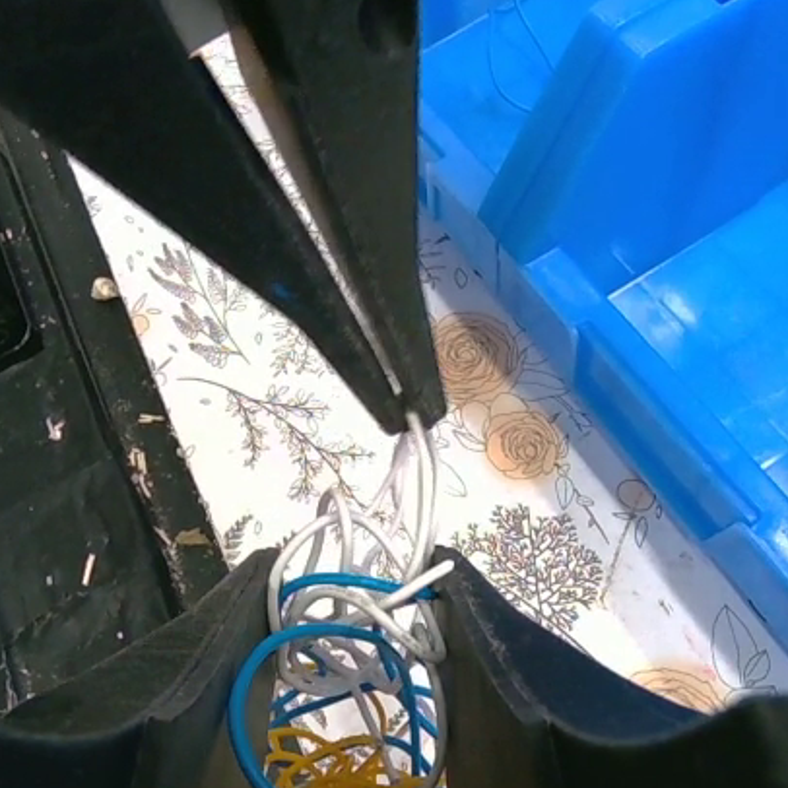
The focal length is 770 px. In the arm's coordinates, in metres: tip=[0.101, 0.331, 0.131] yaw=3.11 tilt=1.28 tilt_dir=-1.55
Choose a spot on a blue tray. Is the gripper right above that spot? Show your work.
Blue tray: at (717, 193)
Where the gripper would land: (414, 661)
Error right in the picture ~ 0.113 m
Error up in the picture ~ 0.153 m
Picture right, in the arm's axes = (cos(yaw), sin(yaw)) = (cos(3.11), sin(3.11)) = (-1.000, 0.032)
Picture up, in the arm's axes = (-sin(yaw), cos(yaw)) = (-0.032, -1.000)
Move = error right * picture right + error up * picture up = 0.113 * (-1.000, 0.032) + 0.153 * (-0.032, -1.000) = (-0.118, -0.149) m
New position = tip + move = (0.101, 0.331) + (-0.118, -0.149) = (-0.017, 0.182) m
Distance to move = sqrt((-0.118)**2 + (-0.149)**2) = 0.190 m
Lined up (within 0.02 m)? 0.190 >= 0.02, so no
